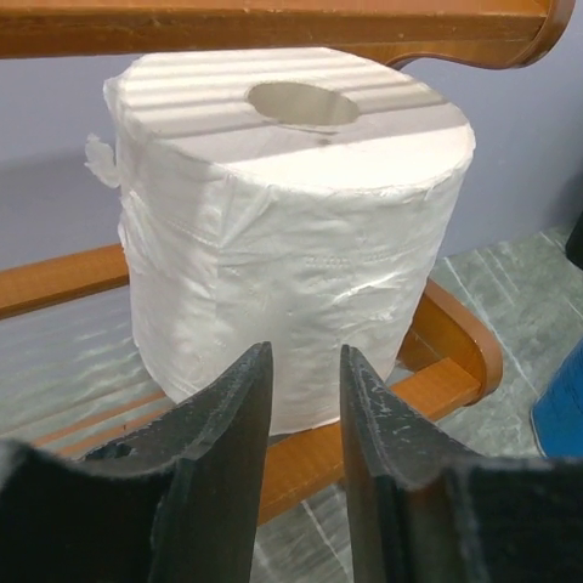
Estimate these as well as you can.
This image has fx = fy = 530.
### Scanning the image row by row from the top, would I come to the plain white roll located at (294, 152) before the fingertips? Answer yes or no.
yes

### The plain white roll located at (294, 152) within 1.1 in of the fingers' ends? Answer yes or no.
no

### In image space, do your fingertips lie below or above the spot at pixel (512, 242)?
below

